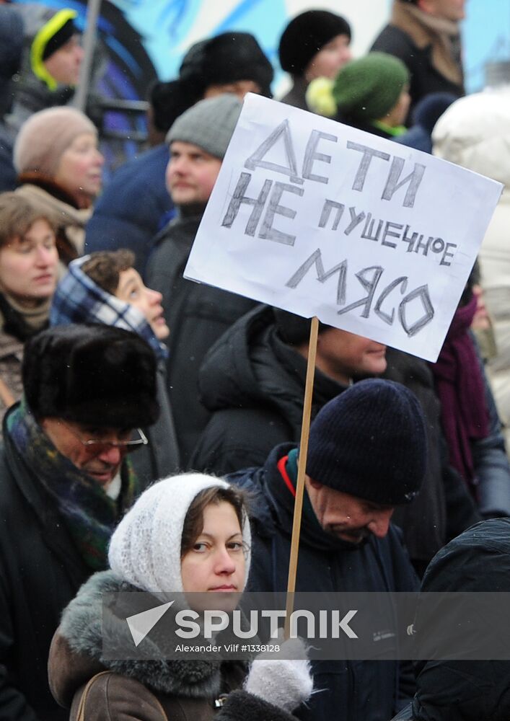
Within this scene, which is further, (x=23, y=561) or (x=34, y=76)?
(x=34, y=76)

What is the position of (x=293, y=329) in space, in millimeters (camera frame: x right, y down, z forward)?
(101, -81, 7395)

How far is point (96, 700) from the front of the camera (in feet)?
16.9

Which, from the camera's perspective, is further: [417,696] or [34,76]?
[34,76]

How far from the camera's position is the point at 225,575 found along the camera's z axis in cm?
550

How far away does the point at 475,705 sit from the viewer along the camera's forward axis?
3.94 metres

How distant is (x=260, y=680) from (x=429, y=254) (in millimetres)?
1210

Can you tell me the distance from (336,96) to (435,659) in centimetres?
642

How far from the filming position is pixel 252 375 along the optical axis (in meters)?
7.30

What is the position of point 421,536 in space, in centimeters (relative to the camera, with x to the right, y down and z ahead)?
(47, 50, 796)

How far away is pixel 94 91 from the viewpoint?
12.4 meters

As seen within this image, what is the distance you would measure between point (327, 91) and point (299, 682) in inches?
233

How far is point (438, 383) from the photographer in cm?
884

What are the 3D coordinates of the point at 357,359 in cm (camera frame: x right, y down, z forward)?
(27, 0, 735)

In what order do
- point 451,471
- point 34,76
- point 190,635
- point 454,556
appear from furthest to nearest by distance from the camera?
point 34,76
point 451,471
point 190,635
point 454,556

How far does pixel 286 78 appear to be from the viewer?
1207cm

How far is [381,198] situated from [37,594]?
1.42 m

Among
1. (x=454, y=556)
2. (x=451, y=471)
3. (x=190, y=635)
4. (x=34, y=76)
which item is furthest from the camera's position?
(x=34, y=76)

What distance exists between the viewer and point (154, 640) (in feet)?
17.3

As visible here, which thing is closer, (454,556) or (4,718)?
(454,556)

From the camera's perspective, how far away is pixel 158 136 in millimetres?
11531

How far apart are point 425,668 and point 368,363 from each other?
10.7 ft

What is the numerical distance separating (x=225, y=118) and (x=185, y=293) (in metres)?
0.79
